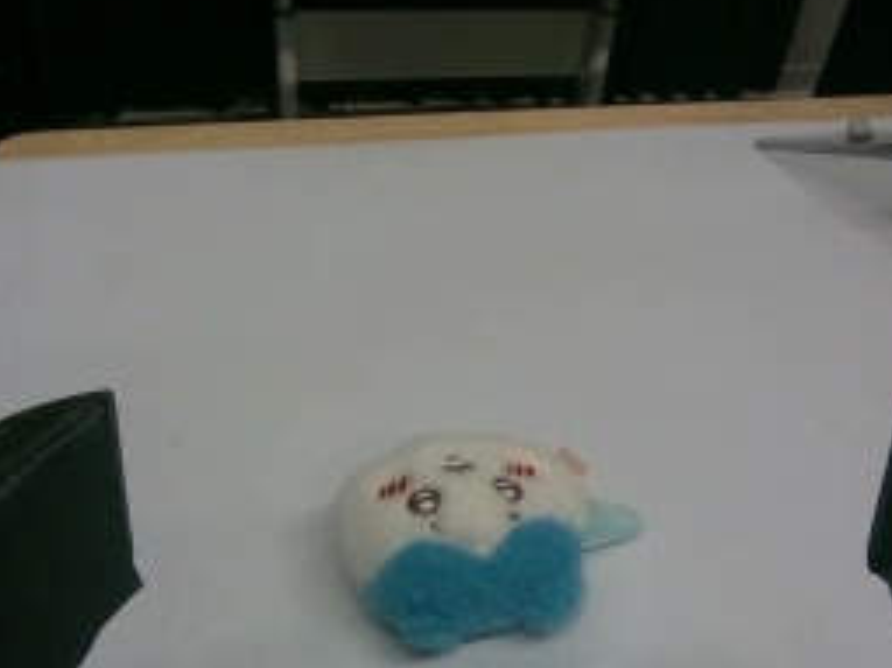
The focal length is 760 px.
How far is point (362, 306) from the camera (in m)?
0.31
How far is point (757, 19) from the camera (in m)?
2.14
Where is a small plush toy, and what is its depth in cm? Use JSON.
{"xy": [470, 519], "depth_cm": 18.1}
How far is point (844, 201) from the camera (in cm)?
43.4
